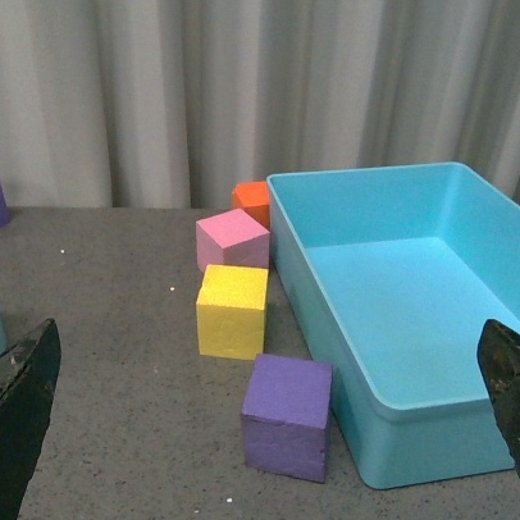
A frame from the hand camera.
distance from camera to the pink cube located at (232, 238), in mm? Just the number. 524
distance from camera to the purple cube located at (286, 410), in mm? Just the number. 342
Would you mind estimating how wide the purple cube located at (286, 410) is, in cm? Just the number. 5.6
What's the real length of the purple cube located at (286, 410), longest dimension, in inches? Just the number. 3.1
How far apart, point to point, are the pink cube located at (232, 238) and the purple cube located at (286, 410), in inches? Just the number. 8.4
